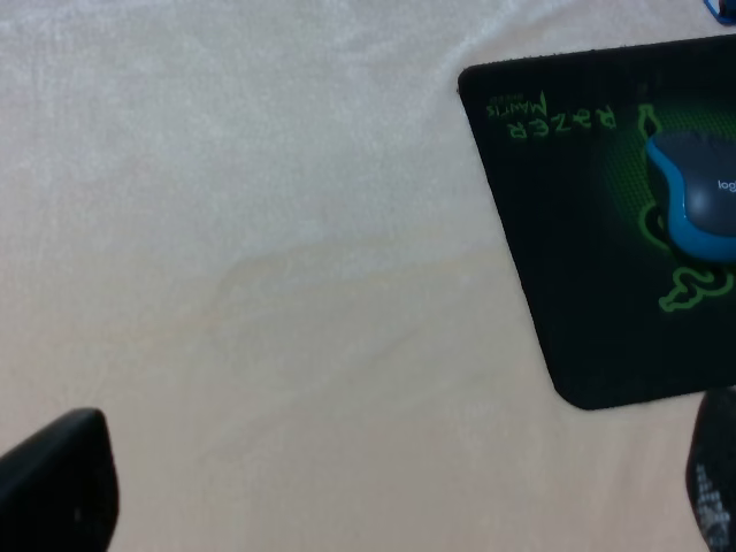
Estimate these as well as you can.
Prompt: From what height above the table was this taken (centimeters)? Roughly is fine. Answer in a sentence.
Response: The camera is at 34 cm.

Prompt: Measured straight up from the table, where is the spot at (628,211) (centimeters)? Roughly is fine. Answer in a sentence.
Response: Its height is 0 cm.

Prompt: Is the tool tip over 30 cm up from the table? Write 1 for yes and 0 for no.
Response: 0.

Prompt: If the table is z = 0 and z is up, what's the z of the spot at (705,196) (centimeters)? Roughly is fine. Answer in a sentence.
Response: It's 4 cm up.

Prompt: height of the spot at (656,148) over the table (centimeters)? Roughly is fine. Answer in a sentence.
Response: Its height is 2 cm.

